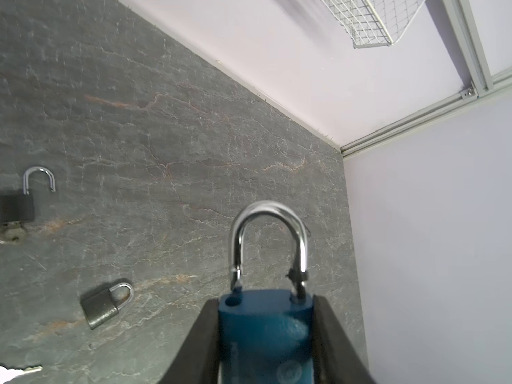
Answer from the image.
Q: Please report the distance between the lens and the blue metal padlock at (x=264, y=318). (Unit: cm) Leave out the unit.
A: 8.1
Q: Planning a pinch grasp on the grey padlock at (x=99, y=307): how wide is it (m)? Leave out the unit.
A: 0.031
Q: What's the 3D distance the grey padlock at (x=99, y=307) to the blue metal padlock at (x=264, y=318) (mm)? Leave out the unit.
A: 270
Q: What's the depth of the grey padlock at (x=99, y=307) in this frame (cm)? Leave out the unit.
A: 25.8
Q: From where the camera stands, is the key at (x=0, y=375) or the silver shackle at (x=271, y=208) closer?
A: silver shackle
